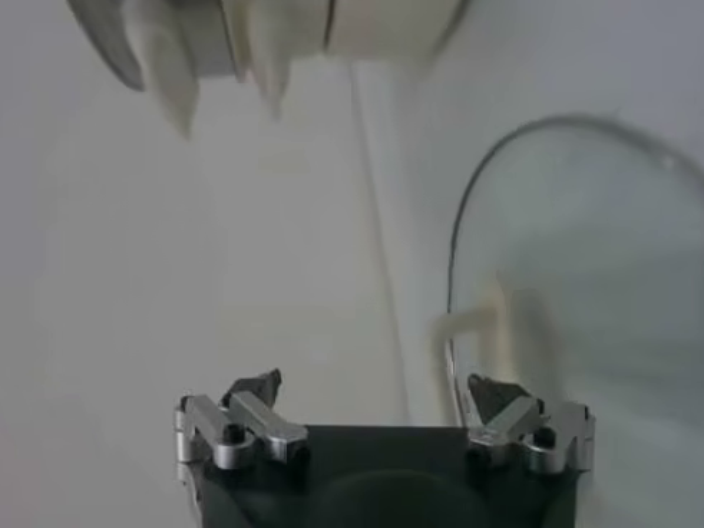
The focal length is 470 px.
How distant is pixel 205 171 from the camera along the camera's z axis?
23.38 inches

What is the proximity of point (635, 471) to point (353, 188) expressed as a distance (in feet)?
1.52

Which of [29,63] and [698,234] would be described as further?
[29,63]

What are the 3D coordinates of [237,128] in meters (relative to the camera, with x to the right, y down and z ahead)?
(-0.147, -0.173, 0.605)

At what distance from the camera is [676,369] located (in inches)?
7.18

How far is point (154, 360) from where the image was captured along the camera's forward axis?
56.0cm

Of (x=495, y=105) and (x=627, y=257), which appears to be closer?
(x=627, y=257)

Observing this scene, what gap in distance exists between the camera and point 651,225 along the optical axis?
0.603ft

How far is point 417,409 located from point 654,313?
396 millimetres

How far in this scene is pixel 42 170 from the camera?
1.864 feet

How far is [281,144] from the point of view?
0.61m

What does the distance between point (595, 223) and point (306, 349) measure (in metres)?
0.42

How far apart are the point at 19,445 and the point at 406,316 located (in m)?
0.46

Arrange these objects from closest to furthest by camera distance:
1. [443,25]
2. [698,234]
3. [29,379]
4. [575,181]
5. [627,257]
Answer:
[698,234]
[627,257]
[575,181]
[443,25]
[29,379]

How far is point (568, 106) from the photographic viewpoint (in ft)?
0.72

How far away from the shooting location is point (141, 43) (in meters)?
0.23

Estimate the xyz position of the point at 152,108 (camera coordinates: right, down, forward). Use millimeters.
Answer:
(-251, -195, 594)

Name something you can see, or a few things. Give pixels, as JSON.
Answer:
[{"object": "glass lid", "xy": [612, 271]}]
